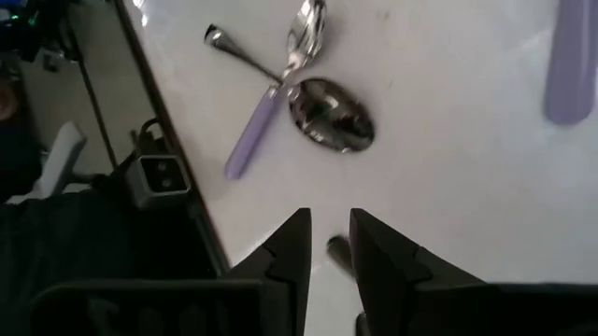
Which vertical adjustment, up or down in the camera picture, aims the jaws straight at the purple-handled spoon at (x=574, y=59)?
I'd say up.
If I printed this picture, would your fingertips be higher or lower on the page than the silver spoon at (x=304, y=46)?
The fingertips are lower in the picture.
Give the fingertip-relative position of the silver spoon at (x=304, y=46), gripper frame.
Go 0.010 metres left, 0.063 metres up and 0.144 metres forward.
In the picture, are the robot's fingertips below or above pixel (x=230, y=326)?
The robot's fingertips appear above pixel (x=230, y=326) in the picture.
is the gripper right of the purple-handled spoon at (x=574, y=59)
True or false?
false
